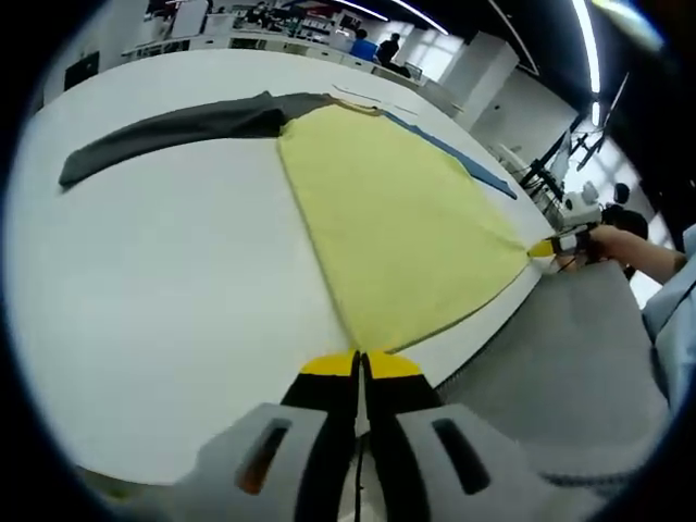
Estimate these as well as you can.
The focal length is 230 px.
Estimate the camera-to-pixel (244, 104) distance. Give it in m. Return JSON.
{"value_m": 0.232}
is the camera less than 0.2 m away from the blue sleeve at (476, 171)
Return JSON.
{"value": false}
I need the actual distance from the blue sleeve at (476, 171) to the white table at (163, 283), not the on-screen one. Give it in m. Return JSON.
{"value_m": 0.584}
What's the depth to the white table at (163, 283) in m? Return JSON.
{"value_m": 0.099}
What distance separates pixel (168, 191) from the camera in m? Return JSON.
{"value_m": 0.133}
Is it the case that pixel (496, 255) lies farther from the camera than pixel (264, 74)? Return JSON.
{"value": false}
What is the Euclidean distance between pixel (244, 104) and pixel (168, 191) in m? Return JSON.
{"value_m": 0.181}
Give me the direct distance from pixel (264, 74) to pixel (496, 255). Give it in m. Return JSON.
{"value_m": 0.612}
